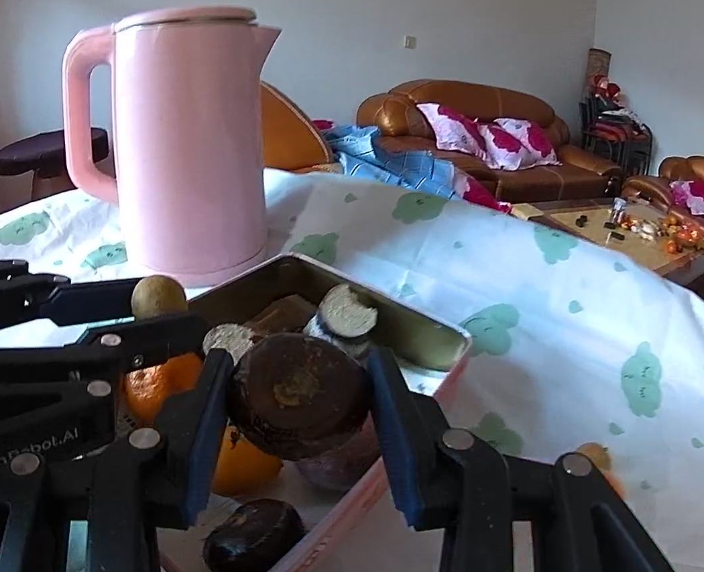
- What's the 3D distance the spot at pixel x=298, y=129 to the spot at pixel x=80, y=256? A rough figure will do. Reply in plain English.
- I'd say 3 ft.
- The spot at pixel x=470, y=322 or the spot at pixel x=564, y=95, farther from camera? Reply in plain English.
- My answer is the spot at pixel x=564, y=95.
- How do the spot at pixel x=334, y=66 and the spot at pixel x=80, y=256 compare, which is closer to the camera? Reply in plain English.
- That would be the spot at pixel x=80, y=256.
- Hey, which is nearer the camera, the spot at pixel x=298, y=129 or the spot at pixel x=424, y=269? Reply in plain English.
- Should be the spot at pixel x=424, y=269.
- Tell me how far into the scene the spot at pixel x=580, y=129 sits, measured from the camera. A rough figure will do. Reply in plain English.
- Estimated at 12 ft.
